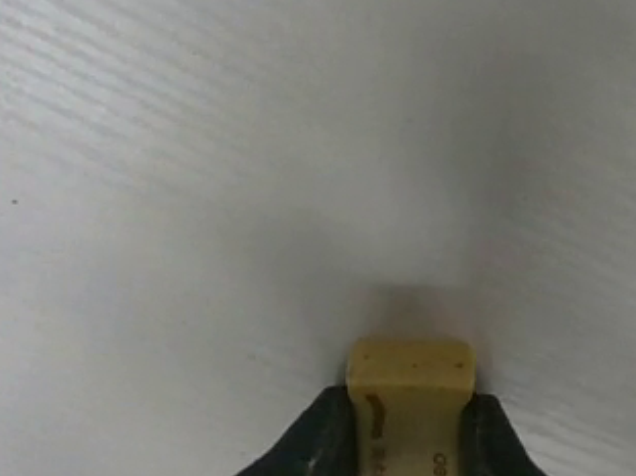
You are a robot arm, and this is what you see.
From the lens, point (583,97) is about 114 millimetres away.
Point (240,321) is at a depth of 141 millimetres.
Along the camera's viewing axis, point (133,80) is 121 millimetres out.
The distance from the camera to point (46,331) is 146 millimetres.
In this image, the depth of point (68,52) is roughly 120 millimetres.
